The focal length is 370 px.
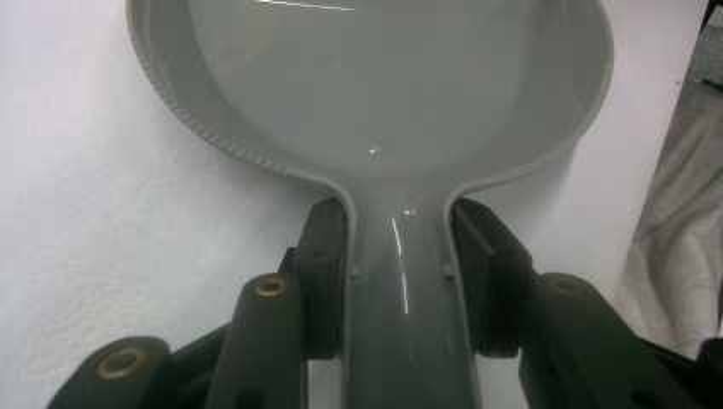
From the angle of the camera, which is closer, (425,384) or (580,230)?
(425,384)

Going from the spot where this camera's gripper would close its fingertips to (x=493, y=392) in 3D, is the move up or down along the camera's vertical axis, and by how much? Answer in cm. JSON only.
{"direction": "down", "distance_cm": 4.3}

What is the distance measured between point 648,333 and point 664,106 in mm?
153

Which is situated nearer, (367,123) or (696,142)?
(367,123)

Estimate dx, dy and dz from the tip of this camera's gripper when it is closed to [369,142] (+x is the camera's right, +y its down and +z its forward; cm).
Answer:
(-0.7, -3.1, 2.5)

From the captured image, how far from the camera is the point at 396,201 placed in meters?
0.096

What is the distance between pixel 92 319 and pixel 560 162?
180mm

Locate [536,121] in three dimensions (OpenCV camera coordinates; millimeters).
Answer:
(64, -30, 135)

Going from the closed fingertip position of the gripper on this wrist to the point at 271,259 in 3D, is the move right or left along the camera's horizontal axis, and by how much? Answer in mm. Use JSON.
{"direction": "left", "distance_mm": 40}

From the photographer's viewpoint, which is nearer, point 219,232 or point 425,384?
point 425,384

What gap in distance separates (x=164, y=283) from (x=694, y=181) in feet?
1.230

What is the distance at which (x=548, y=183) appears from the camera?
0.151m

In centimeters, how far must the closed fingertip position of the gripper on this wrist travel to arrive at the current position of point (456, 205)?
2.6

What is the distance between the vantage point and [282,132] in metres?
0.136

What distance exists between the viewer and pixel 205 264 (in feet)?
0.399

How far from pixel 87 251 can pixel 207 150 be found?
0.051 metres

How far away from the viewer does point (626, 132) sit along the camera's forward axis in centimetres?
16.6

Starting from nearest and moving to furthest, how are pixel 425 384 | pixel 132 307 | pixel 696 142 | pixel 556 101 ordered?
1. pixel 425 384
2. pixel 132 307
3. pixel 556 101
4. pixel 696 142

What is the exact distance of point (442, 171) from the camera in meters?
0.128

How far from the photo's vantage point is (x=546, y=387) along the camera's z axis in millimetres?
61

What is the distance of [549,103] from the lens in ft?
0.457

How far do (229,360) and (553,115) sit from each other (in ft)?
0.417

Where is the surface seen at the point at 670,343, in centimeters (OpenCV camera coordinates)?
(19.6, 8.8, 23.3)

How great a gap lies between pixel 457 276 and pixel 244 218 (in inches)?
3.09

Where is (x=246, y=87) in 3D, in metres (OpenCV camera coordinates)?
(-0.045, -0.046, 0.145)

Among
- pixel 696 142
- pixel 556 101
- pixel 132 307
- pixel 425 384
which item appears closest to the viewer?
pixel 425 384

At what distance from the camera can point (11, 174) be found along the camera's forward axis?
127 millimetres
